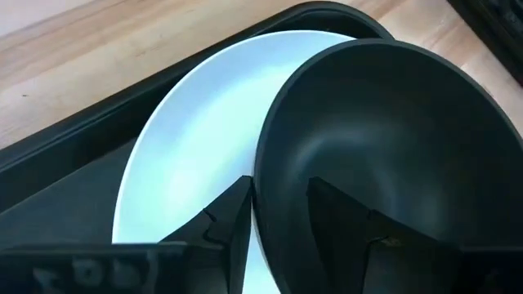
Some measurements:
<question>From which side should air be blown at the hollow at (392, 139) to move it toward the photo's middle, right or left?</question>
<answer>right</answer>
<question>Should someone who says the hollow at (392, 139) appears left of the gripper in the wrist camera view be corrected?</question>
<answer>yes</answer>
